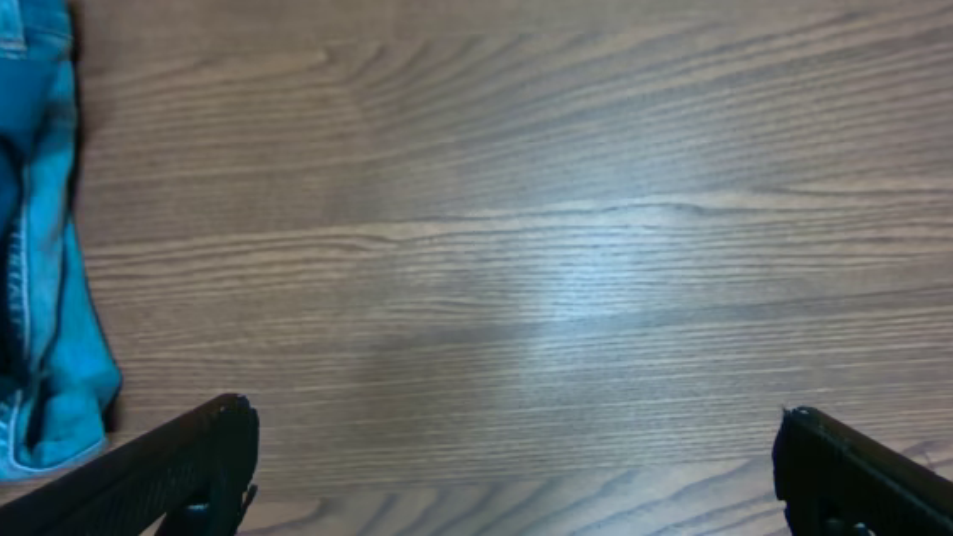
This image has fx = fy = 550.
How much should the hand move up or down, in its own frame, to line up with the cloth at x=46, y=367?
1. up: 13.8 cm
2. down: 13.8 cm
2. down: 13.8 cm
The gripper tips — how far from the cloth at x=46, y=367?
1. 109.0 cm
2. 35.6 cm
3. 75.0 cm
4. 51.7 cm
2. 35.6 cm
